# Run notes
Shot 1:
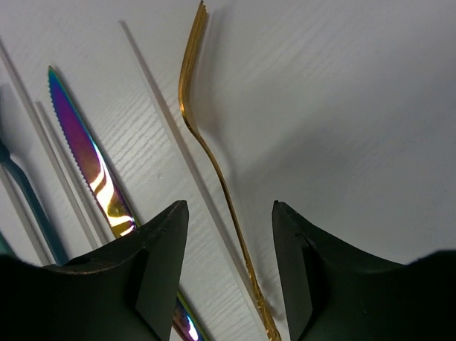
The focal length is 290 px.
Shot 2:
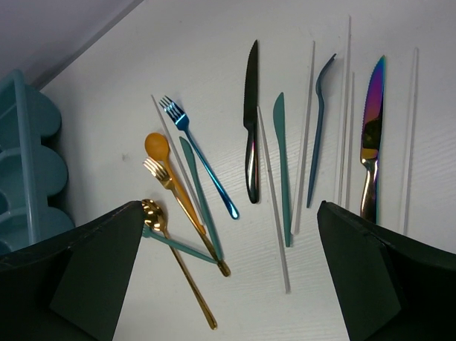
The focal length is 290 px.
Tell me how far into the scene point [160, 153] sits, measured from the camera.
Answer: about 44.7 cm
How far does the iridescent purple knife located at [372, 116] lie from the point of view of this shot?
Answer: about 30.6 cm
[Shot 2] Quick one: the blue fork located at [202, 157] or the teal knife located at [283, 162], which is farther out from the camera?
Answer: the blue fork
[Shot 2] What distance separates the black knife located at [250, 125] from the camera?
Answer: about 38.0 cm
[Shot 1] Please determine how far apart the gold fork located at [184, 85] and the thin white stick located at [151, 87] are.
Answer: about 2.0 cm
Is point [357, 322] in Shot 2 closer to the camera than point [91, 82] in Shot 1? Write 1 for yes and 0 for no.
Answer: 1
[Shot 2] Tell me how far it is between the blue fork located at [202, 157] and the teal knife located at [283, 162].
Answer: about 11.9 cm
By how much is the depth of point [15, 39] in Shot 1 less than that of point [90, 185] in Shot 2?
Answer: 36.7 cm
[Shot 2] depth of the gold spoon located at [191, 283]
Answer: about 40.9 cm
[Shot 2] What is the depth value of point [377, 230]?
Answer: about 9.9 cm
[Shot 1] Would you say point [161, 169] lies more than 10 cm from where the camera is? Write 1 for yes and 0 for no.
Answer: 1
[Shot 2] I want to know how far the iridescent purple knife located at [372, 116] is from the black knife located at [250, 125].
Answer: about 14.4 cm
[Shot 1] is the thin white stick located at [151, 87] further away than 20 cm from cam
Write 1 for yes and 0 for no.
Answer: 0
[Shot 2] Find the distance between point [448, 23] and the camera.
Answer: about 28.1 cm
